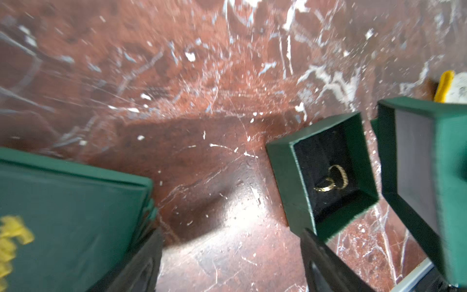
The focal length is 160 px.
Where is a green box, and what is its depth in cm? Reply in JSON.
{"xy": [281, 148], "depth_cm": 12.6}
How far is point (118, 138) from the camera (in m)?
0.104
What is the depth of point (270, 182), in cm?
14.7
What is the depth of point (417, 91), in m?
0.240
